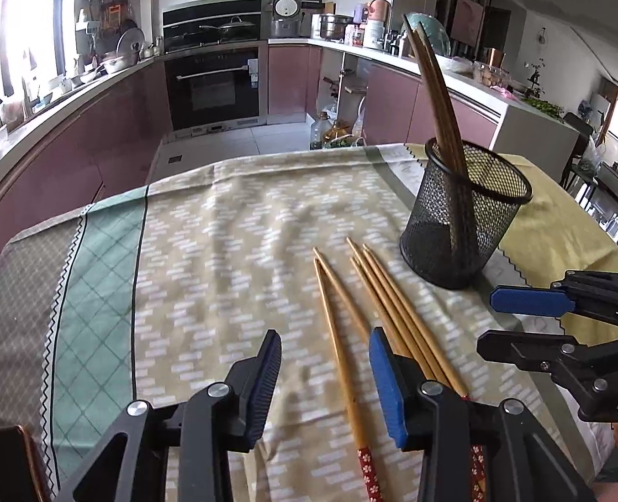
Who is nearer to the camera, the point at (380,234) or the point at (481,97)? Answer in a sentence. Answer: In this photo, of the point at (380,234) and the point at (481,97), the one closer to the camera is the point at (380,234).
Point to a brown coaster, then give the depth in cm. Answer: The camera can't see the brown coaster from here.
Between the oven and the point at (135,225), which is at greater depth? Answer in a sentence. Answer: Measured from the camera, the farther of the oven and the point at (135,225) is the oven.
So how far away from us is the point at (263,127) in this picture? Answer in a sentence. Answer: The photo places the point at (263,127) at a depth of 227 centimeters.
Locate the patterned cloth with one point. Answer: (212,244)
